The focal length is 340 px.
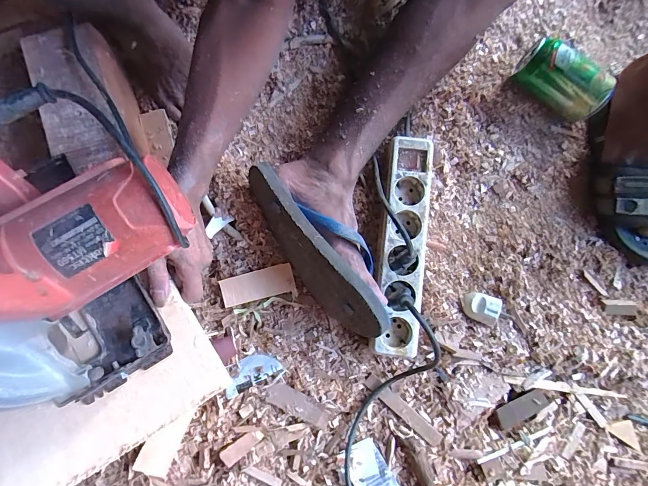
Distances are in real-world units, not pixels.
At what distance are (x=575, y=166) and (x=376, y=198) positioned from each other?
0.978 ft

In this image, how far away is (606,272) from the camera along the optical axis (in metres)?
0.462

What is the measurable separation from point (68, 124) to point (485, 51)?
56.8 centimetres

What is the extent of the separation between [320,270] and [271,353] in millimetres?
142

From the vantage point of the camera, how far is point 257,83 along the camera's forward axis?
1.112ft

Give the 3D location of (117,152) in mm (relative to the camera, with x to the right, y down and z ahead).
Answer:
(-240, -105, 395)

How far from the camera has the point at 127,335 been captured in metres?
0.369

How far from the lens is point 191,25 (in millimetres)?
484

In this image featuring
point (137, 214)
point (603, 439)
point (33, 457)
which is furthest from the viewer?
point (603, 439)

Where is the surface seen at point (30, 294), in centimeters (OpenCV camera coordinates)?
(-20.9, 3.6, 24.2)

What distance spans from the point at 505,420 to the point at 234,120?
1.616 feet

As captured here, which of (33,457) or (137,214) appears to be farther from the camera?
(33,457)

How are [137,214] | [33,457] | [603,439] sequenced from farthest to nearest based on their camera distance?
[603,439]
[33,457]
[137,214]

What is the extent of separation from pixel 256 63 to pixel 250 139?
169mm

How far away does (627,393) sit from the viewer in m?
0.442

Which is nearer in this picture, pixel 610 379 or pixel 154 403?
pixel 154 403

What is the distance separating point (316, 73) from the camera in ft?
1.582

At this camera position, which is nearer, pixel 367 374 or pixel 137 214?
pixel 137 214

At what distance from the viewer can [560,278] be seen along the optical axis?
1.528 feet

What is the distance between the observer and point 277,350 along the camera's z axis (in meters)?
0.444

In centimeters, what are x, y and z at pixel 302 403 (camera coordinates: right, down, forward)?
(-2.7, 20.4, 42.9)

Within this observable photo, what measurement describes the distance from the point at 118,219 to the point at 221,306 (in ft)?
0.673

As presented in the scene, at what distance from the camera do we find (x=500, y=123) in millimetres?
488
